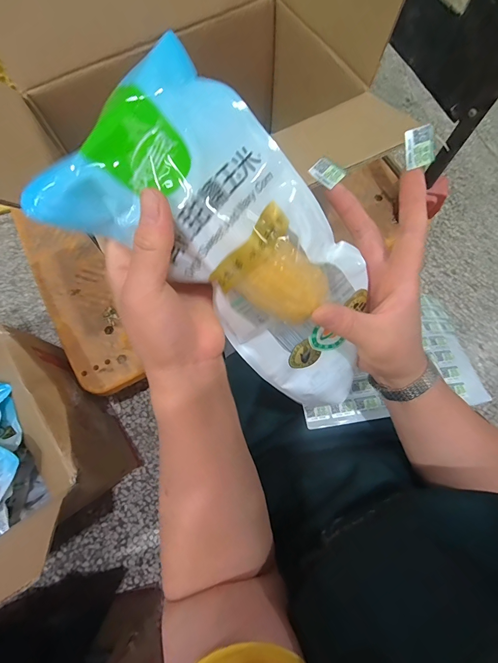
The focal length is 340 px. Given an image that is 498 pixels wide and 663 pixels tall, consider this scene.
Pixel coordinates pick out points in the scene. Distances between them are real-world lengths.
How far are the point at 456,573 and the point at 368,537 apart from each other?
0.179 feet

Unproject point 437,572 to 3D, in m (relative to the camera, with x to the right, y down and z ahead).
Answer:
(0.105, 0.135, 0.188)

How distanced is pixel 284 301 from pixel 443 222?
3.305ft

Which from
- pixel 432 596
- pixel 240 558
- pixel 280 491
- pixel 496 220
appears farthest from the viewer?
pixel 496 220

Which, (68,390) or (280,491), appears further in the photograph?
(68,390)

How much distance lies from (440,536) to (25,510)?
731 millimetres

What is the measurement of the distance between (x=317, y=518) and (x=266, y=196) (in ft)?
0.93

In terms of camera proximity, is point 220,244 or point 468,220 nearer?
point 220,244

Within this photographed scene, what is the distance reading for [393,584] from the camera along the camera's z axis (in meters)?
0.19

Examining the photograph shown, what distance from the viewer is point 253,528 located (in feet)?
0.82

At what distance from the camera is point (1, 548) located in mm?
535

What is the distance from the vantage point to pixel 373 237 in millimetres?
255

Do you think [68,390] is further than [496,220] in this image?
No

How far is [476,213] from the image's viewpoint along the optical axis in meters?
1.03

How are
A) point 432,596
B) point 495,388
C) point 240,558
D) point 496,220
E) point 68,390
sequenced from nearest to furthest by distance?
point 432,596 < point 240,558 < point 68,390 < point 495,388 < point 496,220

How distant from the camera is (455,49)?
0.53m

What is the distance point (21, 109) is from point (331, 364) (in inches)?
17.57

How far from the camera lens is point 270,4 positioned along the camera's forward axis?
46.3 centimetres

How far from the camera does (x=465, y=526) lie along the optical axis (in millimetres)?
215

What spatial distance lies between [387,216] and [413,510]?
699 millimetres

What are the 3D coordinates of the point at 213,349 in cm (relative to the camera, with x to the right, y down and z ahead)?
(-2.4, 1.2, 22.8)

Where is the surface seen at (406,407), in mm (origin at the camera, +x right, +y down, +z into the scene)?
(137, 66, 293)

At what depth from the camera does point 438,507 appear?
0.23m
